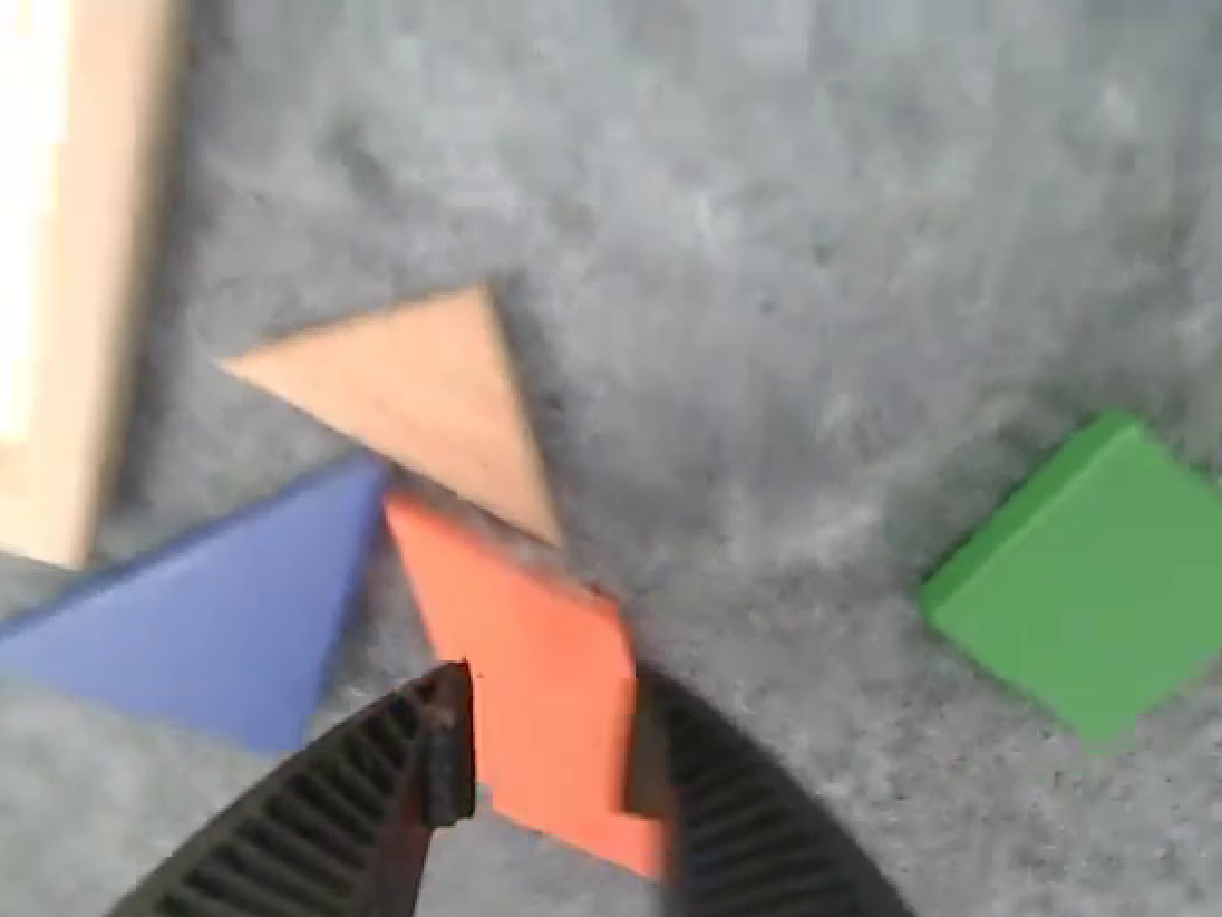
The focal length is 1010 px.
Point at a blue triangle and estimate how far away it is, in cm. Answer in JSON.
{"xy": [206, 625], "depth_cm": 13.6}
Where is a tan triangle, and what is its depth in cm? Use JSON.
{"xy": [415, 393], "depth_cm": 12.2}
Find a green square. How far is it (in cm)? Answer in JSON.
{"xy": [1096, 567], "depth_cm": 12.9}
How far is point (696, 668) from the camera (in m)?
0.146
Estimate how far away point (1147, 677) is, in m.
0.135
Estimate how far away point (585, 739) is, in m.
0.141
